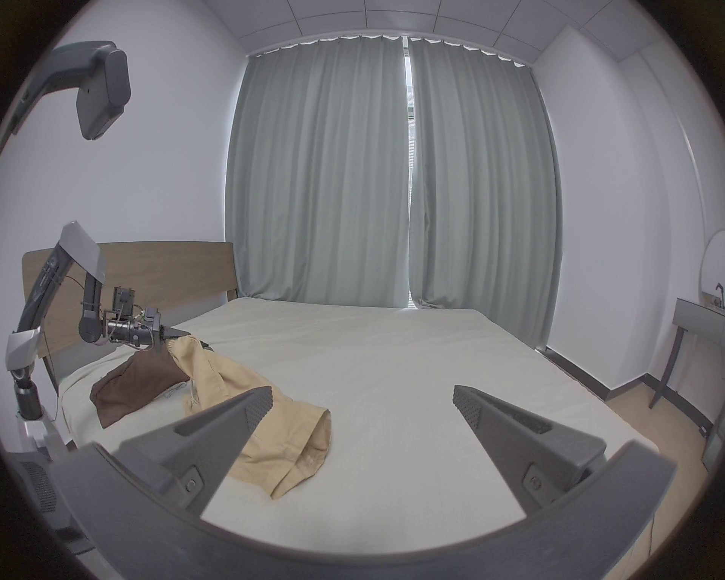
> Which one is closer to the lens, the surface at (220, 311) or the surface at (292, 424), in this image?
surface at (292, 424)
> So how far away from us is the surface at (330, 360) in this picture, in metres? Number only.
0.70
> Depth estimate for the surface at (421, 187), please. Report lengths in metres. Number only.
1.26
